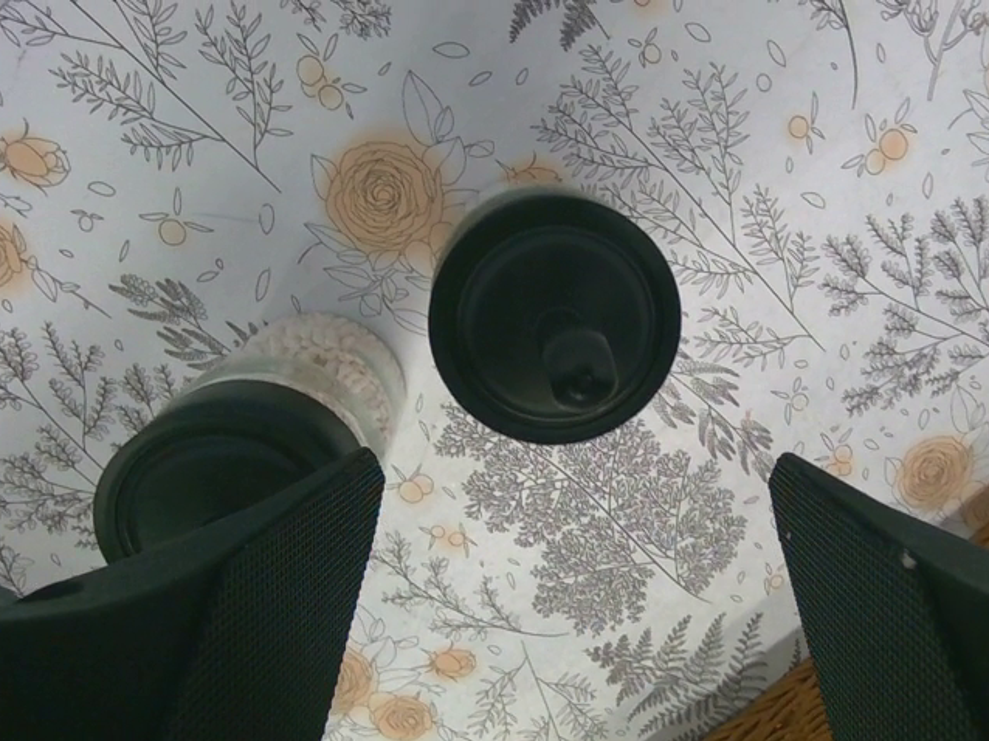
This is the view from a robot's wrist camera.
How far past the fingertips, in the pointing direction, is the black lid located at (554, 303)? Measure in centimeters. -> roughly 3.2 cm
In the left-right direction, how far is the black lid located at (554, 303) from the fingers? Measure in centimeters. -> 0.6 cm left
